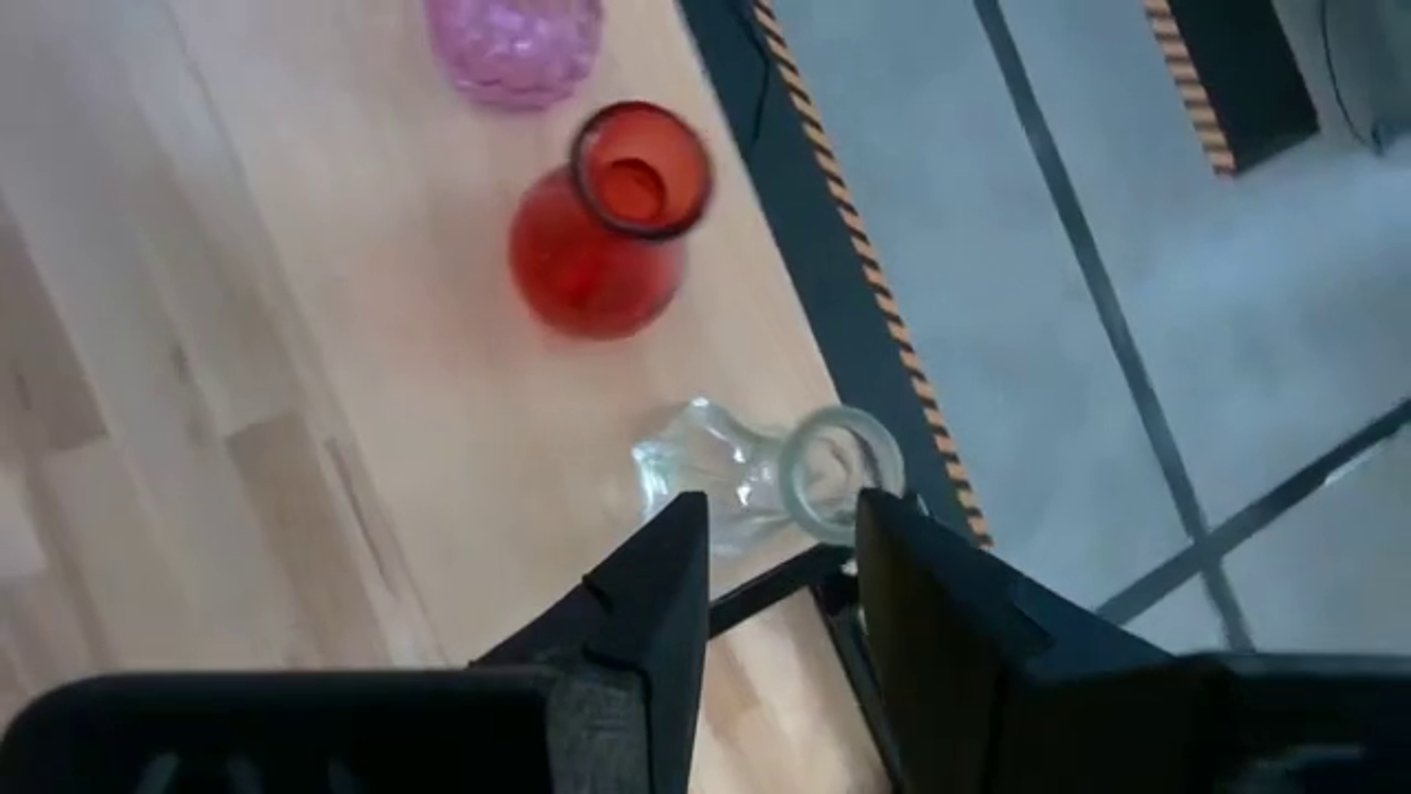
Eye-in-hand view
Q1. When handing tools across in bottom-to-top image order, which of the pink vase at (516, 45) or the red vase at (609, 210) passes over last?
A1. the pink vase

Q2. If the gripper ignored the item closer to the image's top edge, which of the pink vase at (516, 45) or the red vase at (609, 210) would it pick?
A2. the red vase

